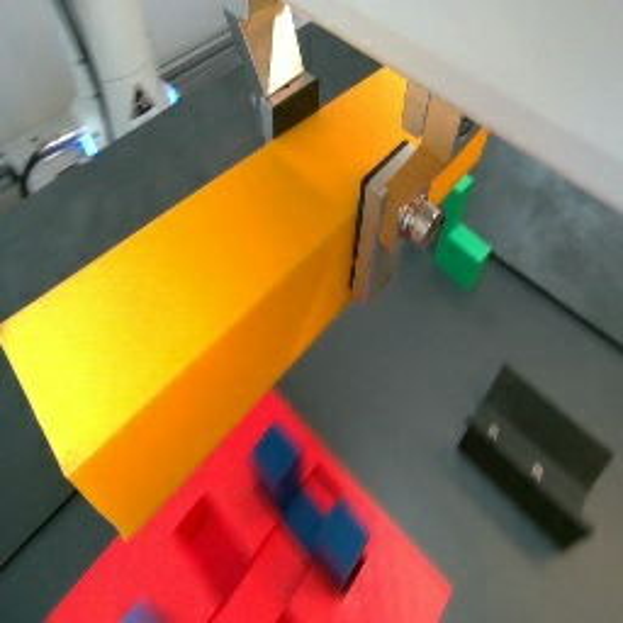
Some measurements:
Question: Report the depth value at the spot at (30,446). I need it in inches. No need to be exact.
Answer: 15

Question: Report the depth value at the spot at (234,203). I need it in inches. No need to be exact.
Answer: 5

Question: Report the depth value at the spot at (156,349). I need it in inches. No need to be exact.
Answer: 4

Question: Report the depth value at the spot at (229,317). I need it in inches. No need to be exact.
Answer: 4

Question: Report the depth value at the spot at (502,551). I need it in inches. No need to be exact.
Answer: 15

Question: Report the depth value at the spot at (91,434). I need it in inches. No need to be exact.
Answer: 3

